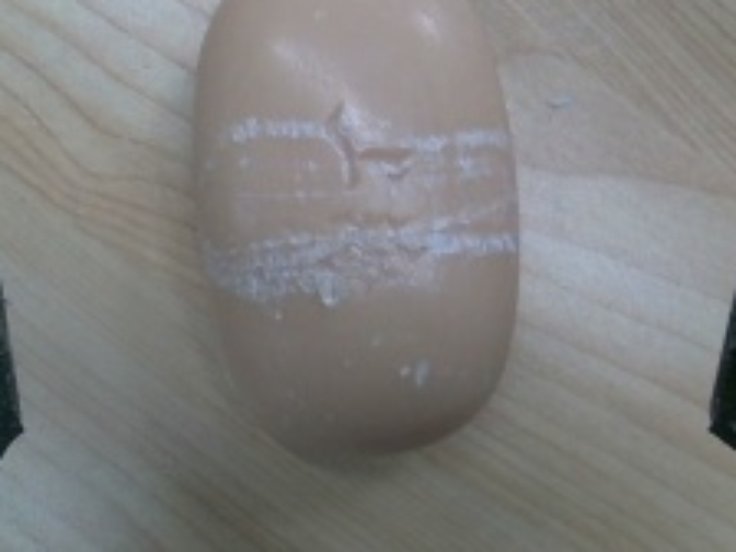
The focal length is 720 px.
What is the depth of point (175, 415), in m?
0.145
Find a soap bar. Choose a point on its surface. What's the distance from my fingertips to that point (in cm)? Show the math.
Where the fingertips would meet: pixel (380, 307), depth ≈ 11.2 cm
Soap bar: pixel (356, 192), depth ≈ 11.8 cm
Forward = object depth - fingertip depth = 11.8 - 11.2 = 0.6 cm
Right of the fingertips ≈ -0.3 cm
Down from the fingertips ≈ -1.9 cm
Distance = √(forward² + right² + down²) = √(0.6² + (-0.3)² + (-1.9)²) = 2.0 cm
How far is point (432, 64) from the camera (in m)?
0.121
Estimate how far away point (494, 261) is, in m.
0.124
